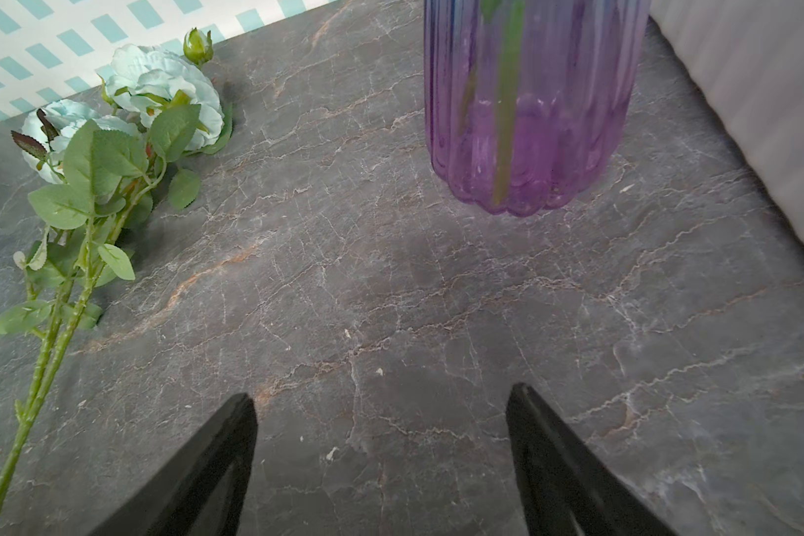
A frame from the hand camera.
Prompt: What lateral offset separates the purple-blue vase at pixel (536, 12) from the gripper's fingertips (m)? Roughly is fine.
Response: right by 0.06

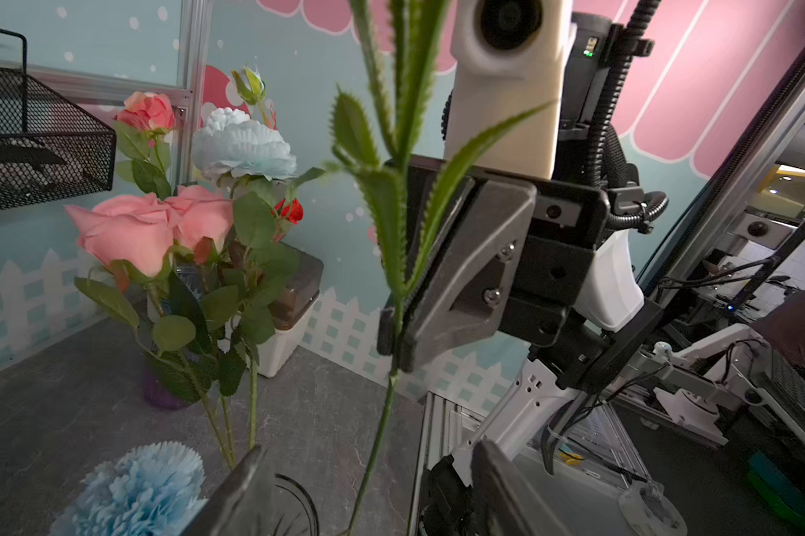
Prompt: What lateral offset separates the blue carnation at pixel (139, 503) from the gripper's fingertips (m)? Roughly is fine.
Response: left by 0.11

